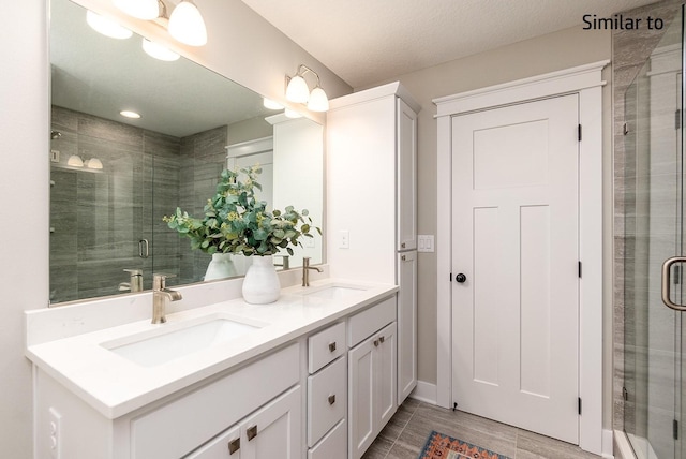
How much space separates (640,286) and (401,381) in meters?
1.39

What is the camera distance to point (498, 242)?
6.71 ft

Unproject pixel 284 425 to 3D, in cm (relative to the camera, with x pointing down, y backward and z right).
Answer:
(68, -109, -20)

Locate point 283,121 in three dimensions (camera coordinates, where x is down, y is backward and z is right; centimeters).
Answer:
(-66, -191, -36)

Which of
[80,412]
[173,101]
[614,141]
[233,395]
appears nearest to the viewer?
[80,412]

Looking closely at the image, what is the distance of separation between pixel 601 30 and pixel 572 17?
188 millimetres

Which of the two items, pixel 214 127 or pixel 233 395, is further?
pixel 214 127

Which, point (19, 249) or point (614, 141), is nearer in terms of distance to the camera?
point (19, 249)

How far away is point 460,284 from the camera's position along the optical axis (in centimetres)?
217

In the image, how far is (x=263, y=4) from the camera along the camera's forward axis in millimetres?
1649

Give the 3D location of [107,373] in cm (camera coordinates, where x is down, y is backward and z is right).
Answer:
(36, -77, -58)

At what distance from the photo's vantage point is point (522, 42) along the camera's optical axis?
1982mm

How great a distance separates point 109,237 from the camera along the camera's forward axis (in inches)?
45.1

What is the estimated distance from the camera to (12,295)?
0.93 m

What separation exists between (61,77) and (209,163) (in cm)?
57

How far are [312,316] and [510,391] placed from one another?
155 centimetres

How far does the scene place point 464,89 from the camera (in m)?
2.16

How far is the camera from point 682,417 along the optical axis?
49.6 inches

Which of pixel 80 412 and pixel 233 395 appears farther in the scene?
pixel 233 395

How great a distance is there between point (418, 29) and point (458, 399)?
241 centimetres

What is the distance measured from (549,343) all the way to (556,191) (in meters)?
0.92

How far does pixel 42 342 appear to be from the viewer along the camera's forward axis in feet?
3.13

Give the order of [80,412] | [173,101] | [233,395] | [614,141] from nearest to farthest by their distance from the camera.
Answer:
[80,412] → [233,395] → [173,101] → [614,141]
